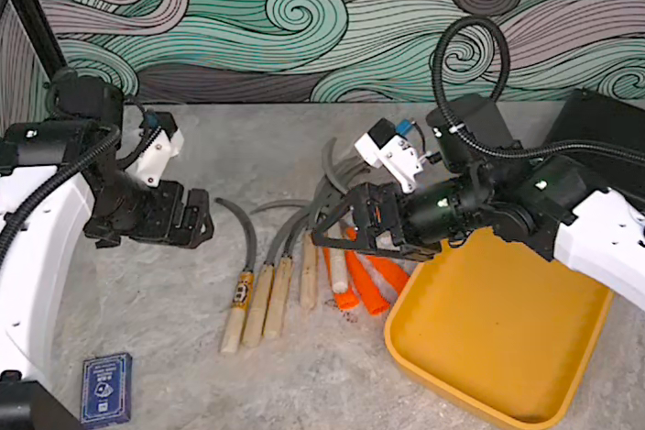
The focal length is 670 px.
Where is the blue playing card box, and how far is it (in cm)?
(107, 379), 88.4 cm
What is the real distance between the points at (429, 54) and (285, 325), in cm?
54.6
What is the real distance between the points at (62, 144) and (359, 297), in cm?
53.5
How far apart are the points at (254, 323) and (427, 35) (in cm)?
57.4
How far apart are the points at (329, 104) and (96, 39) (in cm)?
43.0
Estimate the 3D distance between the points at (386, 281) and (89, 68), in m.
0.673
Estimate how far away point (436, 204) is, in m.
0.655
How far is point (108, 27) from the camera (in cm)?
115.0
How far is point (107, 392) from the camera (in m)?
0.873
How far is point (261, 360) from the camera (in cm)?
92.6
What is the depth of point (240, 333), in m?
0.930
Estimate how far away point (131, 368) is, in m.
0.914
